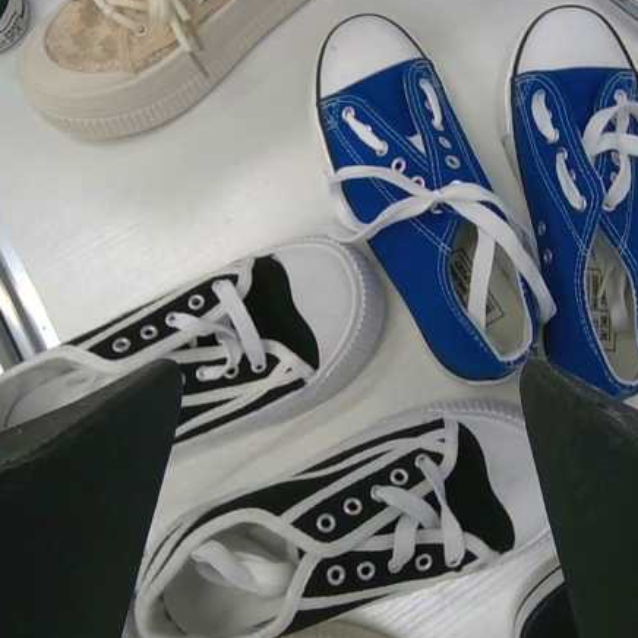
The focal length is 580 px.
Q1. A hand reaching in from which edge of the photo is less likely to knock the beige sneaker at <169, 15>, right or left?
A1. Right.

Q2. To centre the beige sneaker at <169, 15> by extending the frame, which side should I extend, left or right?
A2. Left.

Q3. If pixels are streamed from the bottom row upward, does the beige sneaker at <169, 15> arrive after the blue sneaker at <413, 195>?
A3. Yes.

